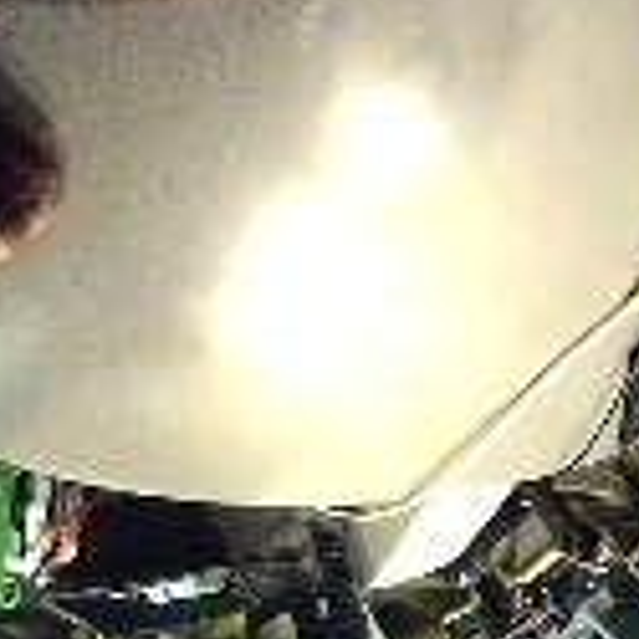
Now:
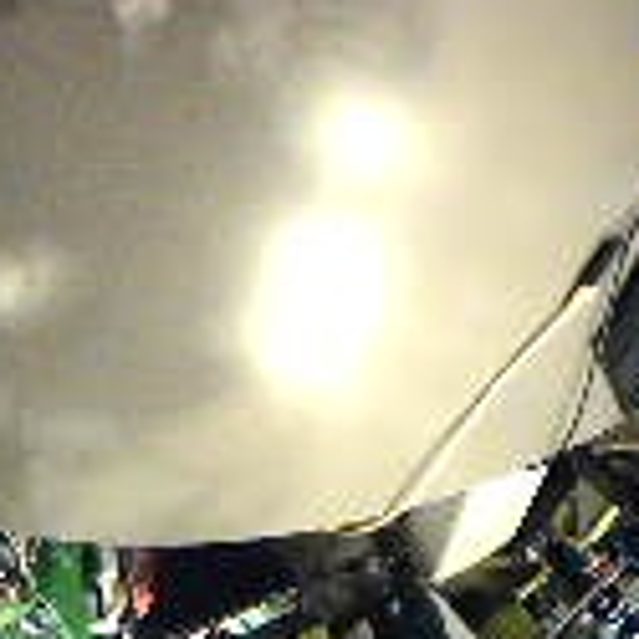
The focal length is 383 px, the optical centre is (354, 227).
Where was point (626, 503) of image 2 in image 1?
[572, 549]
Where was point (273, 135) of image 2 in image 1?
out of view
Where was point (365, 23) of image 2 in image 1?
out of view
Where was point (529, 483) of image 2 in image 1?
[492, 505]
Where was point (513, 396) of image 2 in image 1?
[559, 389]
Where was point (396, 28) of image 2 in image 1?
out of view
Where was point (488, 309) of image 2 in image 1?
[575, 274]
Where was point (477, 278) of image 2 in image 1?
[578, 233]
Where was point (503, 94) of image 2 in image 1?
[636, 46]
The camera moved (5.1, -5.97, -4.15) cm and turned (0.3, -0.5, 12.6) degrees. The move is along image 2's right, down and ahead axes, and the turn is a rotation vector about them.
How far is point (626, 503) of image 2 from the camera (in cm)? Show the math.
Match in image 1: (572, 549)
Lens distortion: too large to triangulate
Estimated depth ≈ 112.0 cm
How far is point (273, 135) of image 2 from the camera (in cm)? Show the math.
Match in image 1: out of view, so can't triangulate
Estimated depth ≈ 16.2 cm
